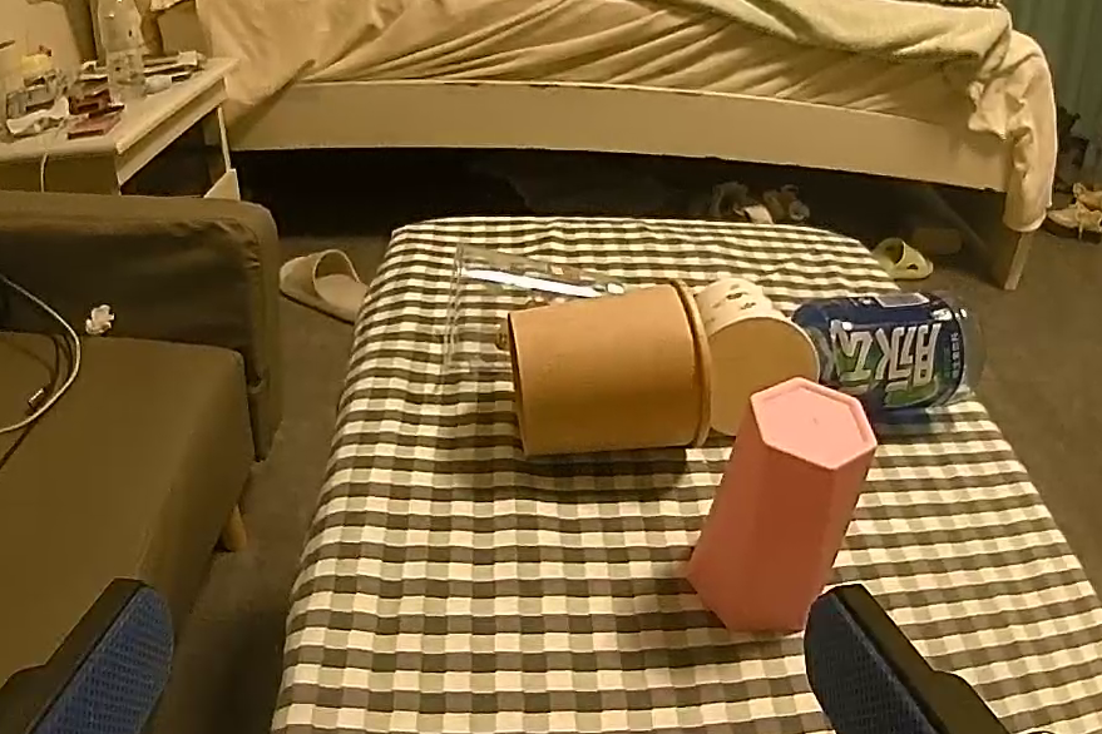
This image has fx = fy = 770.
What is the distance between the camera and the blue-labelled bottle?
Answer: About 381 mm.
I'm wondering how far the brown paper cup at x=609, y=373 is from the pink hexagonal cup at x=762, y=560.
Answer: About 112 mm.
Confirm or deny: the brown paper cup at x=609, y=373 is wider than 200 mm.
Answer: No.
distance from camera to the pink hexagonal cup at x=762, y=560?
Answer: About 286 mm.
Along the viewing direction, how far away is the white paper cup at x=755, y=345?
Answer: About 381 mm.
